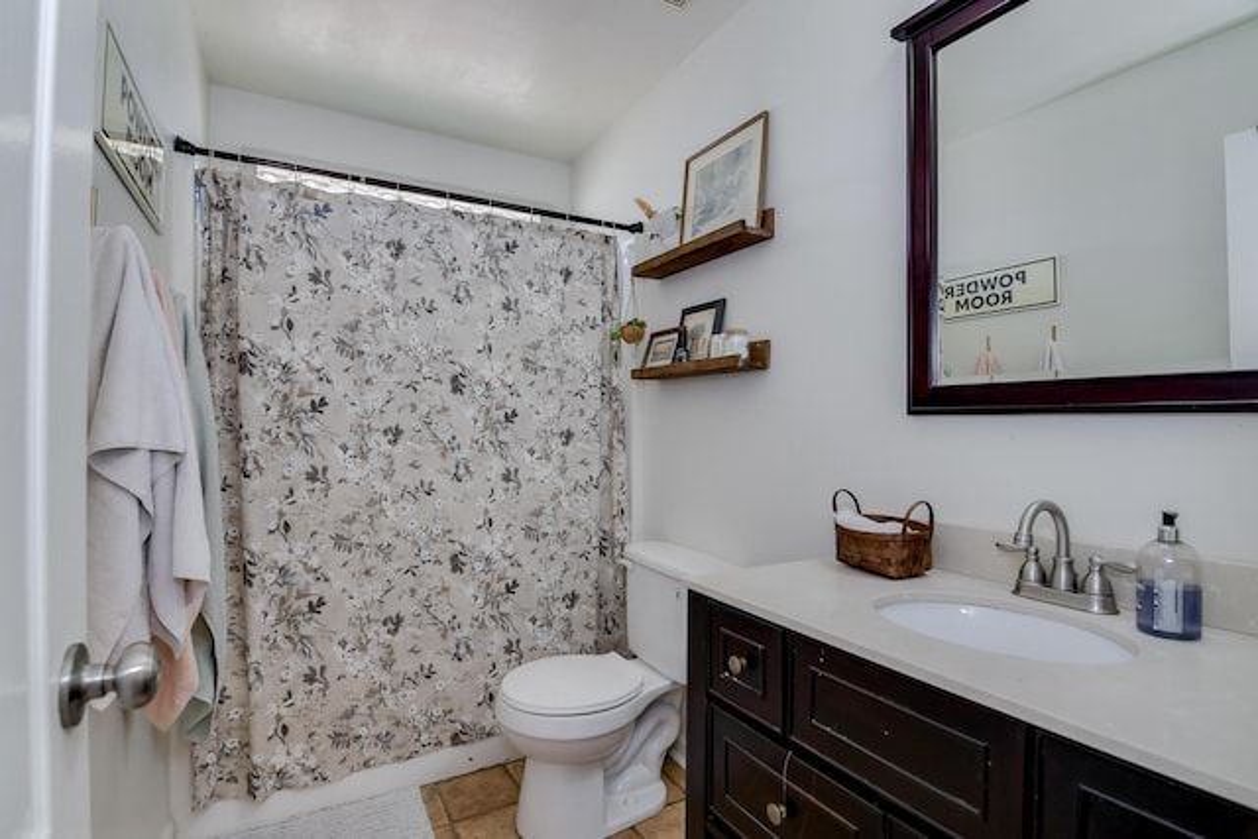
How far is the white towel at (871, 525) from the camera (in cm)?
132.0
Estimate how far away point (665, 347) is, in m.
2.25
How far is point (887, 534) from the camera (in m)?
1.26
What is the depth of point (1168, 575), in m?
0.92
